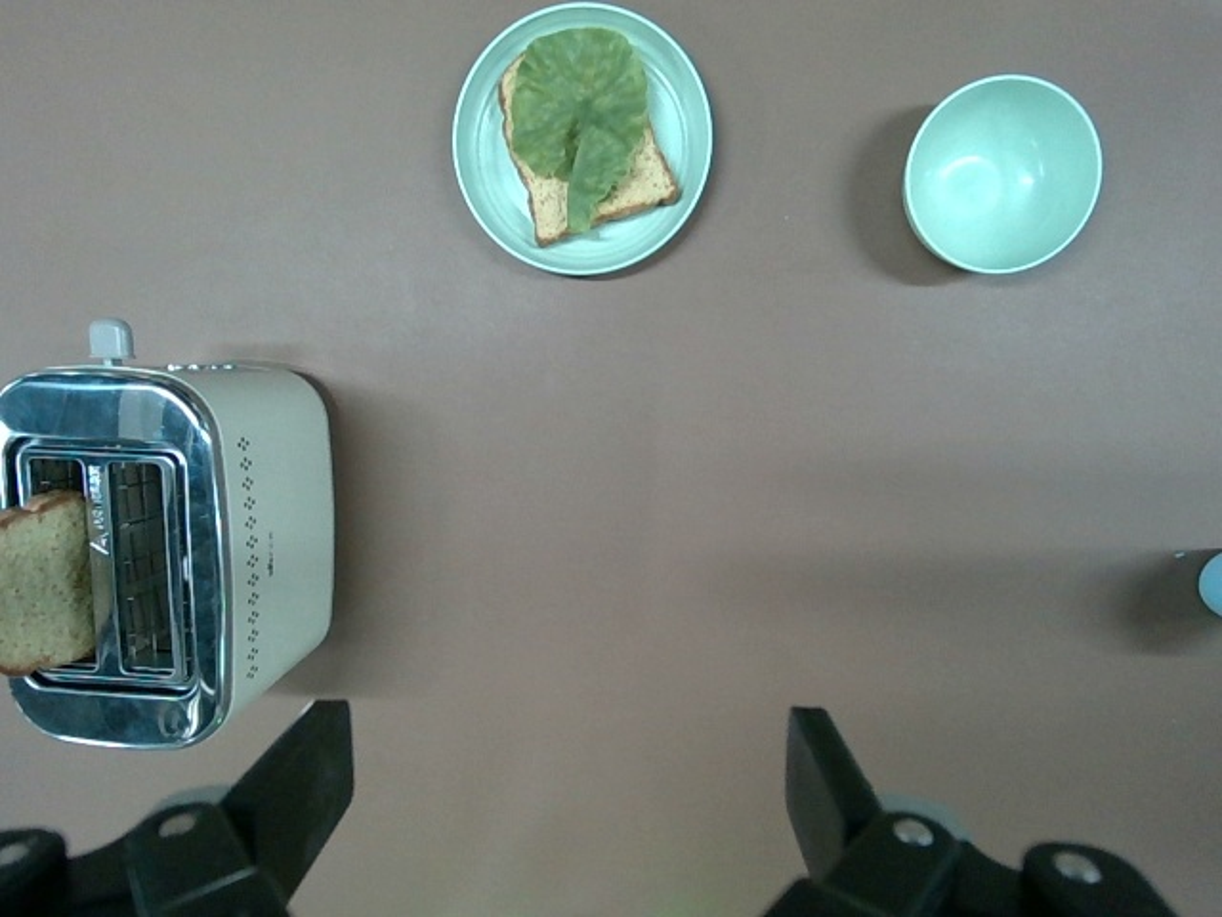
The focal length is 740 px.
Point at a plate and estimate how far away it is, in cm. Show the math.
Position in the image: (613, 247)
Endpoints: (453, 138), (711, 138)
Apparent span = 711 - 453 = 258 px
Real span ~ 19.8 cm
Depth = focal length * real span / apparent span = 740 * 19.8 / 258 = 56.8 cm
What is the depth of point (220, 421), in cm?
46.4
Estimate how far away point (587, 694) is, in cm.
64.7
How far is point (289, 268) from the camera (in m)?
0.61
